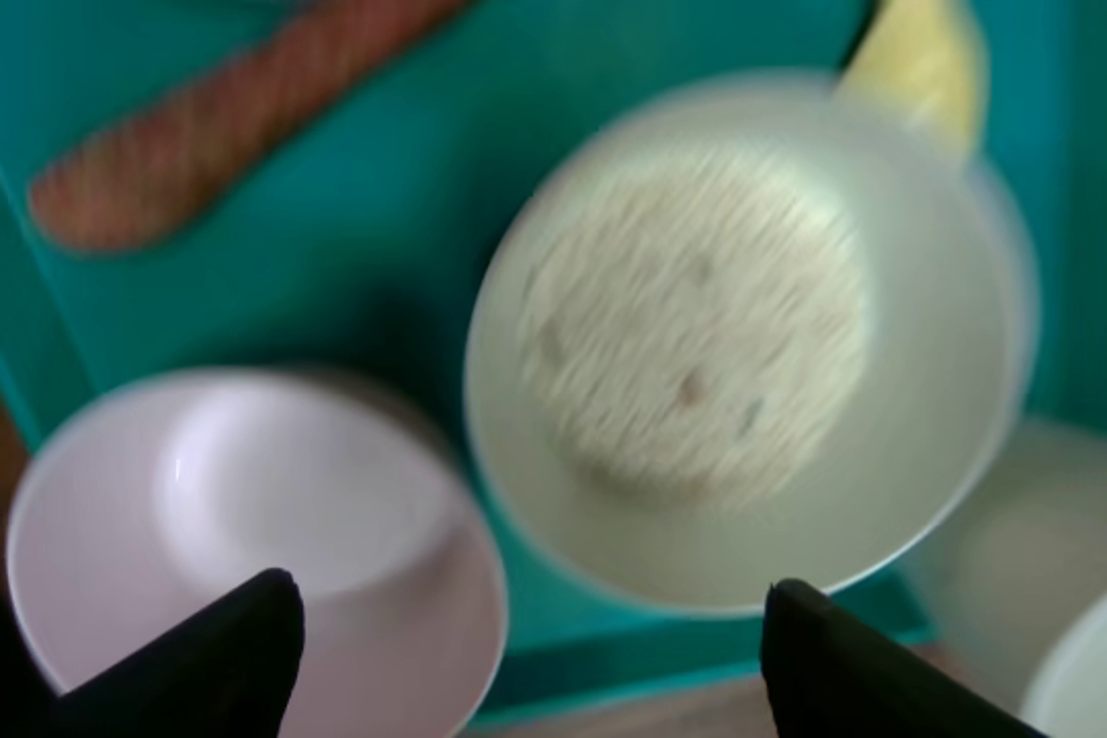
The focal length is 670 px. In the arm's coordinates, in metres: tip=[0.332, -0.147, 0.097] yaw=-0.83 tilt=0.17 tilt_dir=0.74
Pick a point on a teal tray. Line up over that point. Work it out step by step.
Teal tray: at (324, 273)
Spot straight below the gripper: (531, 411)
Offset right in the picture ≈ -0.057 m
Offset up in the picture ≈ 0.033 m
Picture right, in the arm's axes = (cos(yaw), sin(yaw)) = (cos(-0.83), sin(-0.83)) = (0.675, -0.738)
Picture up, in the arm's axes = (-sin(yaw), cos(yaw)) = (0.738, 0.675)
Move = offset right · picture right + offset up · picture up = -0.057 · (0.675, -0.738) + 0.033 · (0.738, 0.675) = (-0.014, 0.064) m
Target = tip + move = (0.332, -0.147) + (-0.014, 0.064) = (0.318, -0.083) m
Distance to move = √((-0.014)² + 0.064²) = 0.066 m
Lined up already (within 0.02 m)? 0.066 ≥ 0.02, so no
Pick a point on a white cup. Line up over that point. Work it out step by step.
White cup: at (1032, 570)
Spot straight below the gripper: (531, 411)
Offset right in the picture ≈ 0.100 m
Offset up in the picture ≈ -0.015 m
Picture right, in the arm's axes = (cos(yaw), sin(yaw)) = (cos(-0.83), sin(-0.83)) = (0.675, -0.738)
Picture up, in the arm's axes = (-sin(yaw), cos(yaw)) = (0.738, 0.675)
Move = offset right · picture right + offset up · picture up = 0.100 · (0.675, -0.738) + (-0.015) · (0.738, 0.675) = (0.056, -0.084) m
Target = tip + move = (0.332, -0.147) + (0.056, -0.084) = (0.388, -0.231) m
Distance to move = √(0.056² + (-0.084)²) = 0.101 m
Lined up already (within 0.02 m)? 0.101 ≥ 0.02, so no
